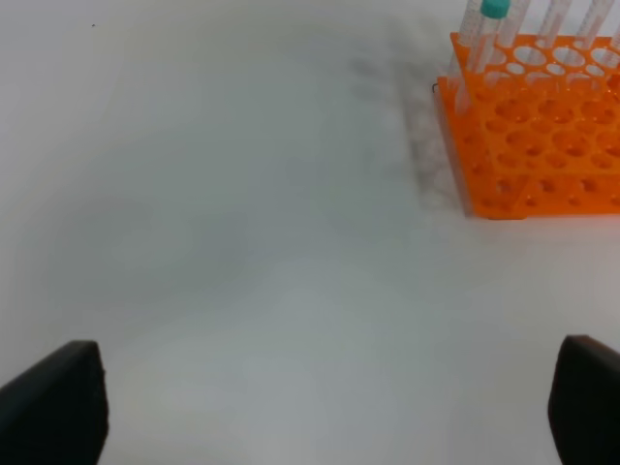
Find the distance between the rack located at (542, 145) and the camera. Give it in centimeters.

42.4 centimeters

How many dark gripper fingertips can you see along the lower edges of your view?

Two dark fingertips are visible, one on each side.

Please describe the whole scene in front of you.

A pale grey, mostly empty surface fills the view, with an orange rack full of round holes at the upper right holding several clear tubes. One of the tubes has a teal part near the top of the view. Two dark gripper fingertips show at the lower left and lower right.

Is the separation between the spot at (442, 146) and the camera under 80 centimeters?

yes

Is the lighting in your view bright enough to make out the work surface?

Yes, it is evenly bright.

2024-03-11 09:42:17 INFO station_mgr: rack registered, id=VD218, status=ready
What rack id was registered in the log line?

The registered rack id is VD218.

